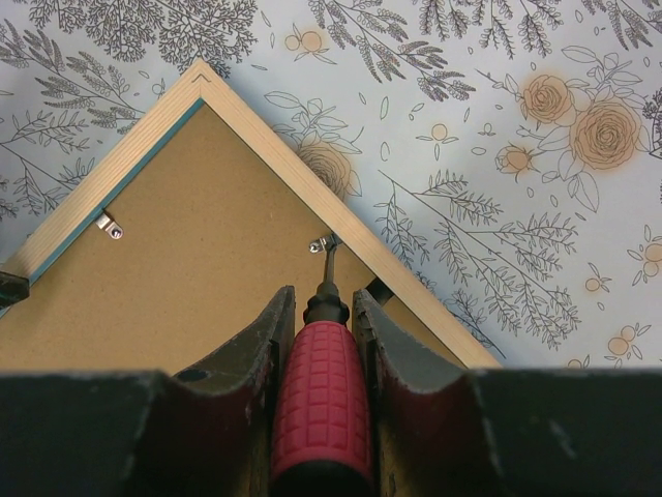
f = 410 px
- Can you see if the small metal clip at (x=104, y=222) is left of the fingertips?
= yes
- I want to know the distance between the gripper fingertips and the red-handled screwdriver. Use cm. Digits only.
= 7.2
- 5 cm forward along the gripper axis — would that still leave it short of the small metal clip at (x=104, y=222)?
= yes
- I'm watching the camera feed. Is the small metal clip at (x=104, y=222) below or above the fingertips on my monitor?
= above
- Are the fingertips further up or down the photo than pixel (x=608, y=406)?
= up
